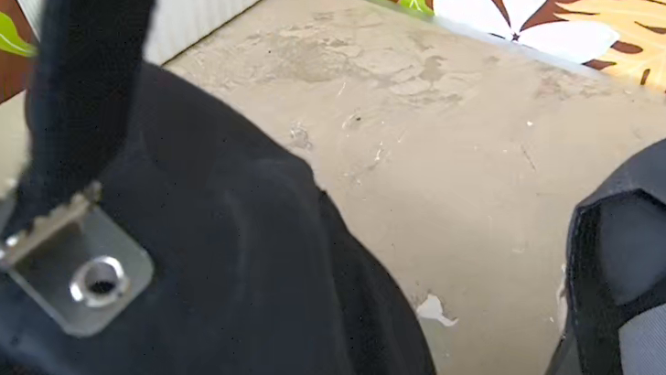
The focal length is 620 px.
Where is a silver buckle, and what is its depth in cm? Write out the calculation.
Position in the image: (80, 266)
Opposite edges: (40, 216), (113, 320)
Apparent size = √((113 - 40)² + (320 - 216)²) = 127 px
Actual size ≈ 1.7 cm
Distance = focal length · actual size / apparent size = 620 · 1.7 / 127 = 8.3 cm
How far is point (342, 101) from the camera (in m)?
0.674
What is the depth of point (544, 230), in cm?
51.7
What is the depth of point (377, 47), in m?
0.741
